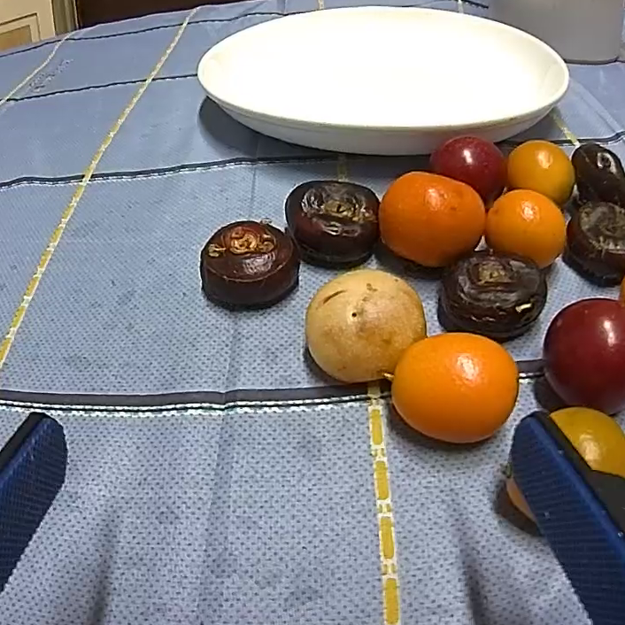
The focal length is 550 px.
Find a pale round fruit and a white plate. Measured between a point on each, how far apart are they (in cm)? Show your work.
Pale round fruit: at (366, 317), depth ≈ 17.7 cm
White plate: at (372, 81), depth ≈ 38.8 cm
Offset across the image ≈ 15.9 cm
Depth offset = 38.8 - 17.7 = 21.1 cm
Total distance = √(offset across the image² + depth offset²) = √(15.9² + 21.1²) = 26.4 cm
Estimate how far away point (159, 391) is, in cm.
19.8
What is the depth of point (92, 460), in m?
0.176
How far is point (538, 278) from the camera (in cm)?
19.4
